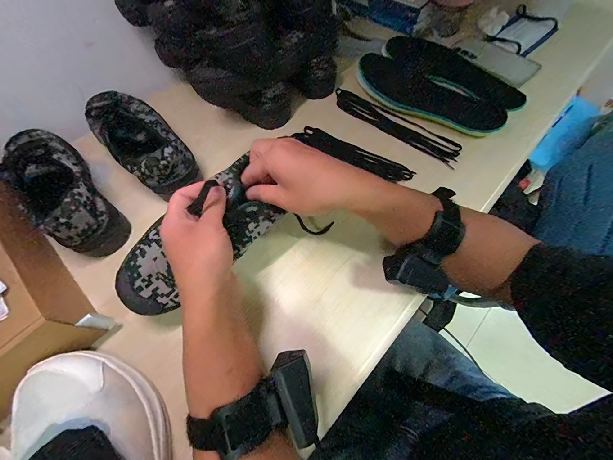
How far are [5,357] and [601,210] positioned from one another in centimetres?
94.3

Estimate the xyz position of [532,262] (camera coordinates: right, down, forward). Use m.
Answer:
(0.227, 0.033, 0.268)

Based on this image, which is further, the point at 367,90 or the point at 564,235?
the point at 564,235

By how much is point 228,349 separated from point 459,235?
0.806 feet

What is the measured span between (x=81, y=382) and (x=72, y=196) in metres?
0.201

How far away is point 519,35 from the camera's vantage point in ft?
2.115

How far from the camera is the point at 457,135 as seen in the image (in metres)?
0.431

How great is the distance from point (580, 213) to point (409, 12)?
0.545m

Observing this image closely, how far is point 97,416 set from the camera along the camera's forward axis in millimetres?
233

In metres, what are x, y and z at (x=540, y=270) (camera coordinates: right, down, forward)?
(0.234, 0.041, 0.267)

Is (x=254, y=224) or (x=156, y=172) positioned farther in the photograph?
(x=156, y=172)

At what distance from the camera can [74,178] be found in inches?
12.98

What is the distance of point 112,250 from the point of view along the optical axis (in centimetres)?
37.1

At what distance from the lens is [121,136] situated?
0.365 meters

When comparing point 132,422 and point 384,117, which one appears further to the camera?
point 384,117

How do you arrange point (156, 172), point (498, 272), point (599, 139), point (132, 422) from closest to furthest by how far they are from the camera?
1. point (132, 422)
2. point (498, 272)
3. point (156, 172)
4. point (599, 139)

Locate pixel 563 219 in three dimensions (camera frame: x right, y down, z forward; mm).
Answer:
(545, -22, 567)

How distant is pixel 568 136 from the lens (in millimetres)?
733

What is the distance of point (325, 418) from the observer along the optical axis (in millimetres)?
273

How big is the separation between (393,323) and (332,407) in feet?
0.360

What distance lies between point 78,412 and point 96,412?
1.4cm

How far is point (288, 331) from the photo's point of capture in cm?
31.1

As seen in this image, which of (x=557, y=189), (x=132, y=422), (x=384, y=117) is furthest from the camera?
(x=557, y=189)
